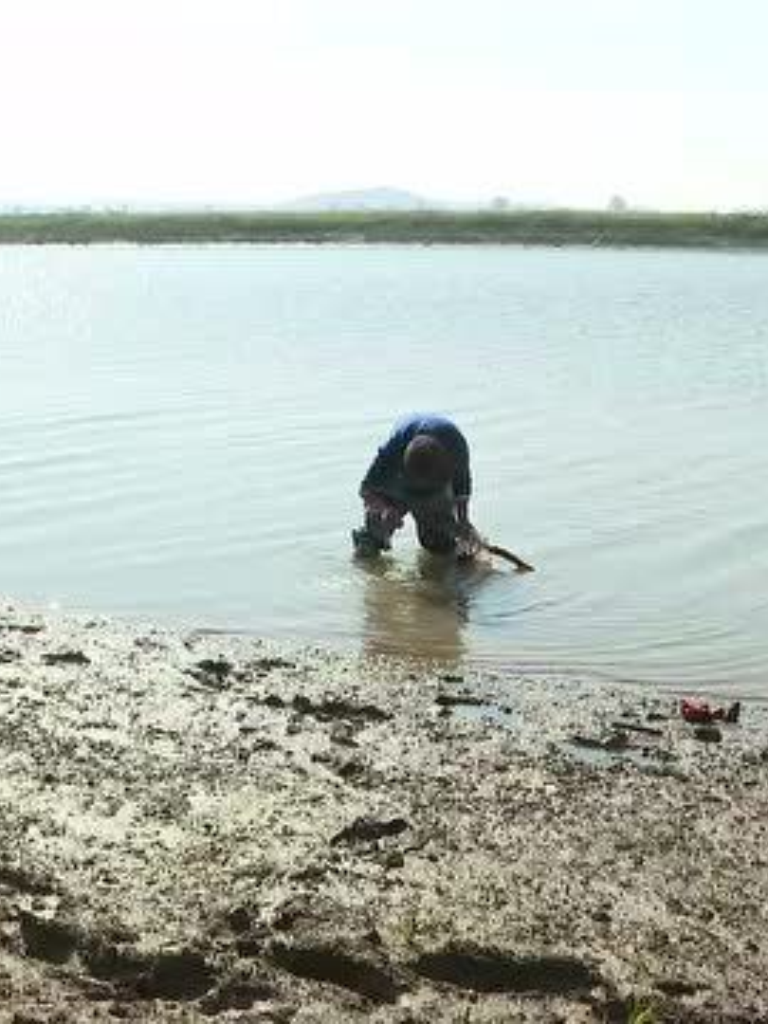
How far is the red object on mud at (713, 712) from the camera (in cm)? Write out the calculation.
Edge pixels: (678, 711), (740, 714)
Actual size ≈ 28.3 cm
Size in the image = sqrt((740 - 678)^2 + (714 - 711)^2) = 62 px
Focal length ≈ 1650 px
Depth = focal length * actual size / size in the image = 1650 * 28.3 / 62 = 753.1 cm
